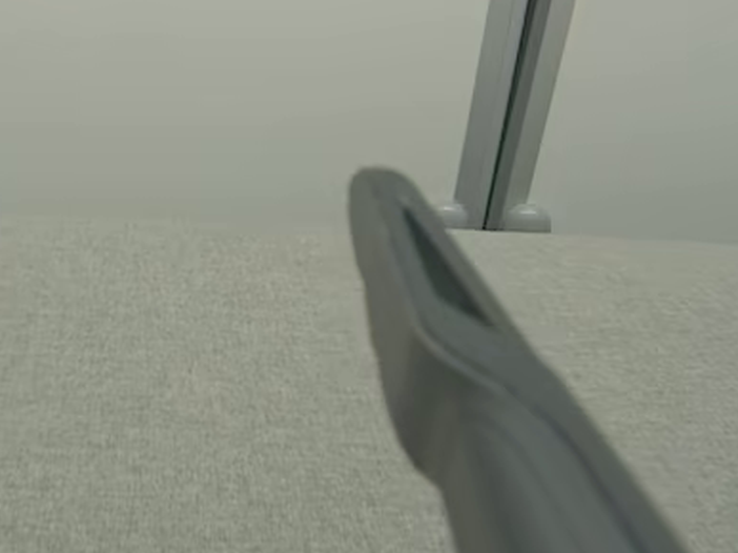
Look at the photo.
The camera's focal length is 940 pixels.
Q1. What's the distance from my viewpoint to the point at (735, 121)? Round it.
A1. It's roughly 82 cm from the lens.

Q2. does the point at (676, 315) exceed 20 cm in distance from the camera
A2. Yep.

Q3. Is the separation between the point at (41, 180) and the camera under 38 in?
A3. Yep.

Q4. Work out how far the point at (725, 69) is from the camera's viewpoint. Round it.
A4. It's about 79 cm away.

